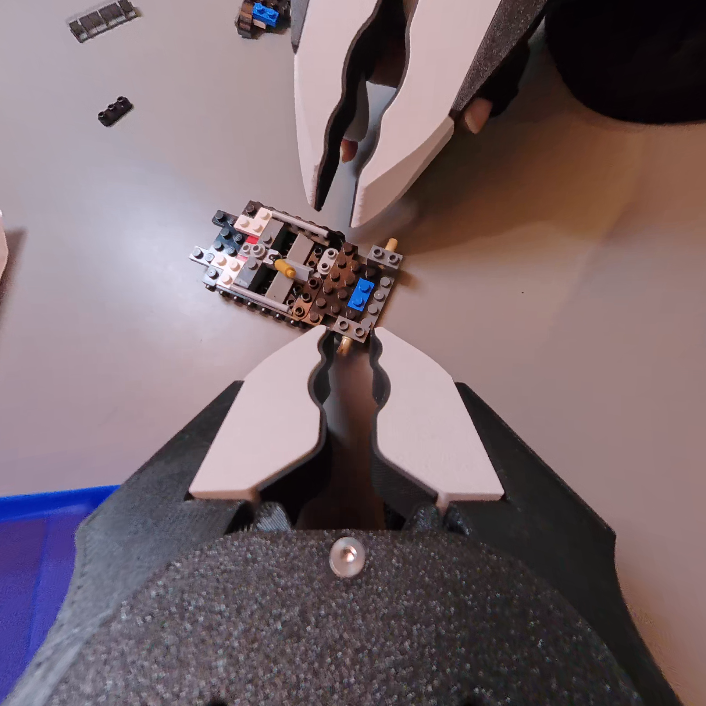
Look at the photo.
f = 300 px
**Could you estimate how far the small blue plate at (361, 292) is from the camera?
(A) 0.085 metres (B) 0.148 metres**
(B) 0.148 metres

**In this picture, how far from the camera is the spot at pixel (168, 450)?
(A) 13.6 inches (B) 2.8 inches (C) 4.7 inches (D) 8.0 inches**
(B) 2.8 inches

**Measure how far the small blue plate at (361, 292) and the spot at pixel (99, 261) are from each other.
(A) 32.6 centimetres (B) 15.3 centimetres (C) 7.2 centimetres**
(B) 15.3 centimetres

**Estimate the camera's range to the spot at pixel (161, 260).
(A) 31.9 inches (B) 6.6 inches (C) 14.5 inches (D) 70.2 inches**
(B) 6.6 inches

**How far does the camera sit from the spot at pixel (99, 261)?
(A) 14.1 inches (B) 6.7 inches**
(B) 6.7 inches

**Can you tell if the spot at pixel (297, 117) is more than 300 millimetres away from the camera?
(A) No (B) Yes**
(A) No

